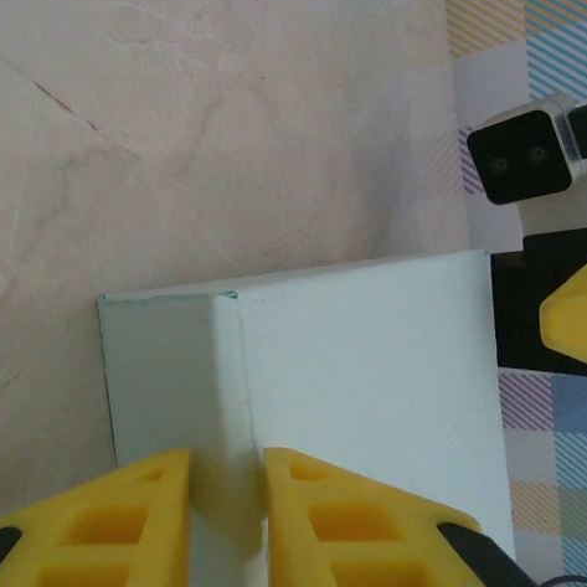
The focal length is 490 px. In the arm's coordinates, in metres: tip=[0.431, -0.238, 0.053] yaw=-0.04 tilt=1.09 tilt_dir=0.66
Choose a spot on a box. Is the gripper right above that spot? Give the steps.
Box: at (365, 376)
Where the gripper would land: (225, 475)
Offset right in the picture ≈ 0.046 m
Offset up in the picture ≈ 0.018 m
Picture right, in the arm's axes = (cos(yaw), sin(yaw)) = (cos(-0.04), sin(-0.04)) = (0.999, -0.040)
Picture up, in the arm's axes = (-sin(yaw), cos(yaw)) = (0.040, 0.999)
Move = offset right × picture right + offset up × picture up = 0.046 × (0.999, -0.040) + 0.018 × (0.040, 0.999) = (0.047, 0.016) m
Target = tip + move = (0.431, -0.238) + (0.047, 0.016) = (0.478, -0.222) m
Length of the move = √(0.047² + 0.016²) = 0.050 m
Lined up (within 0.02 m)? 0.050 ≥ 0.02, so no
